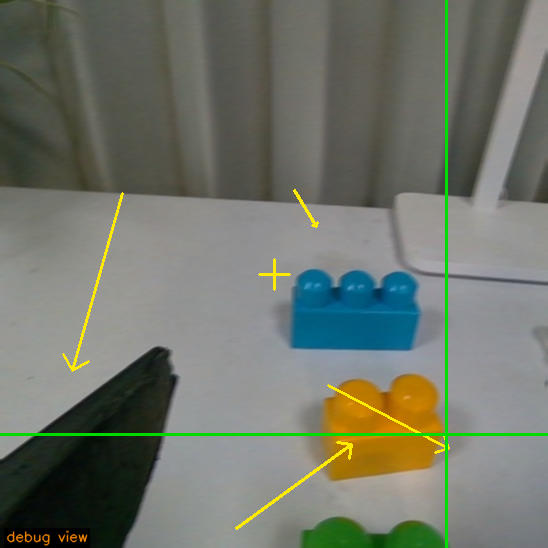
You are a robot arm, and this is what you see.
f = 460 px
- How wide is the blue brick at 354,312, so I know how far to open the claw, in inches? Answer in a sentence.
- That'd be about 2.4 in.
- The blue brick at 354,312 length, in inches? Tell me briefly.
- close to 3.7 in
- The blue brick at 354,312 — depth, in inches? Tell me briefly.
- Depth: 13.3 in.
